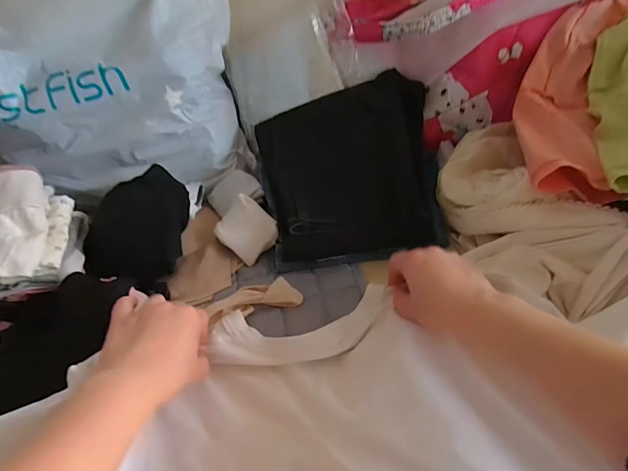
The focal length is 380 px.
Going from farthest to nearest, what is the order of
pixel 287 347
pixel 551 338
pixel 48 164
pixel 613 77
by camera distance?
1. pixel 48 164
2. pixel 613 77
3. pixel 287 347
4. pixel 551 338

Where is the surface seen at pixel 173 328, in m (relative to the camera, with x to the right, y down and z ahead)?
(-0.114, 0.076, 0.307)

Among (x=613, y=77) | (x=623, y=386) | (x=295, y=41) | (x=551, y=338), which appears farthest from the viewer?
(x=295, y=41)

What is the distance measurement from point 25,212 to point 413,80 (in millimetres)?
552

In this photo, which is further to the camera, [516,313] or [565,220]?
[565,220]

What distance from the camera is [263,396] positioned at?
1.161ft

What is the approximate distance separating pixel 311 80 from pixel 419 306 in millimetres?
439

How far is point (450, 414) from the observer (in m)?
0.320

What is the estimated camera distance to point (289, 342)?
15.43 inches

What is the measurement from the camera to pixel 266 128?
0.589 metres

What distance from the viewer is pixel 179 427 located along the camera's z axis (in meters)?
0.331

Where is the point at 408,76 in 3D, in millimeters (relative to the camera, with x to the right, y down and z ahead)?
(148, -248, 585)

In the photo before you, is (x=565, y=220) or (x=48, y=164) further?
(x=48, y=164)

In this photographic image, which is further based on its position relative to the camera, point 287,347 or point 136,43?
point 136,43

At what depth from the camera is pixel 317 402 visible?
13.72 inches

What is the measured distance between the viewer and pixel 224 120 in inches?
23.34

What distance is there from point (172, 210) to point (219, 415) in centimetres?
25.6

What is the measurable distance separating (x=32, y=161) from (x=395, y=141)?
0.515m

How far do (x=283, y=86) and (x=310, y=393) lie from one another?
51.0 cm

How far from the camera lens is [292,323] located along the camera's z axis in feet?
1.383

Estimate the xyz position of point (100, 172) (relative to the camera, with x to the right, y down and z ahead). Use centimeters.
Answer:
(-31.1, -9.2, 55.0)

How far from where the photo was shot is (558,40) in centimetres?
50.6

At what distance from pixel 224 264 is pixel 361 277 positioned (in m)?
0.173
